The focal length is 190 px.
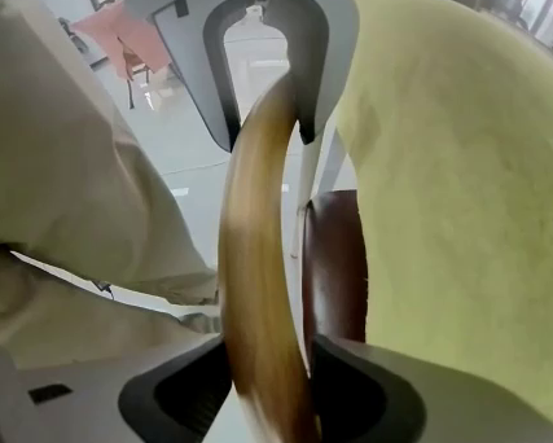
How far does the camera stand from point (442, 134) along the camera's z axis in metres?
0.098

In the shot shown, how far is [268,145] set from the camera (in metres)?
0.109

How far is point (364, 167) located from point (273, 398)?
230 millimetres

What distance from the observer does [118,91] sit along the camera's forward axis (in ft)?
5.573

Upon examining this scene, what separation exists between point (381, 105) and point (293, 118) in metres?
0.103

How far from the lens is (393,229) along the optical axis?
165mm

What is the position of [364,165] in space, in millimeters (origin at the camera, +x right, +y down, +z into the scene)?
(101, -66, 215)

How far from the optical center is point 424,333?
0.366 feet

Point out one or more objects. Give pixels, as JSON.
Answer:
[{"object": "brown seat", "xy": [336, 272]}]

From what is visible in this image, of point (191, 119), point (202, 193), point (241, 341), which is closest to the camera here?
point (241, 341)

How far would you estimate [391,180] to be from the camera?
164 millimetres

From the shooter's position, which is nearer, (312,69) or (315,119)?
(312,69)

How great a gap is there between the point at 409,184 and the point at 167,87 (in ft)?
7.277

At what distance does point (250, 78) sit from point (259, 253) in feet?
6.360

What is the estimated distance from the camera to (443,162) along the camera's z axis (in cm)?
10.0

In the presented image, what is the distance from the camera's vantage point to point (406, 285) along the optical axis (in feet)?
0.466

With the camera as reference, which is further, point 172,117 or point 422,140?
point 172,117

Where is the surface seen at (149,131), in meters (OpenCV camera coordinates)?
(-0.963, -0.712, 1.296)
